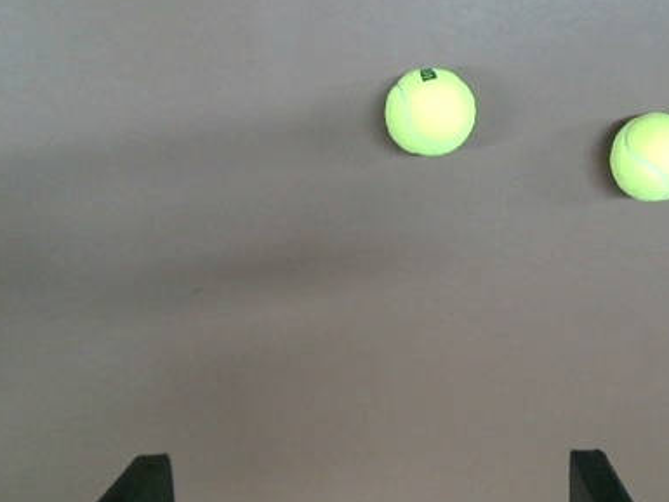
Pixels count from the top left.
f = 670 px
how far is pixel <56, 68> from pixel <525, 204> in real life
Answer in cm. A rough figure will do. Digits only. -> 39
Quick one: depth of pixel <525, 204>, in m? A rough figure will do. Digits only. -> 0.55
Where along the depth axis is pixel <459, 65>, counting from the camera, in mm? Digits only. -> 519
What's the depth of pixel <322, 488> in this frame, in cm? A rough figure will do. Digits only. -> 65
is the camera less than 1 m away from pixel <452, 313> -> Yes.
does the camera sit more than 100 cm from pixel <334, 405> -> No.
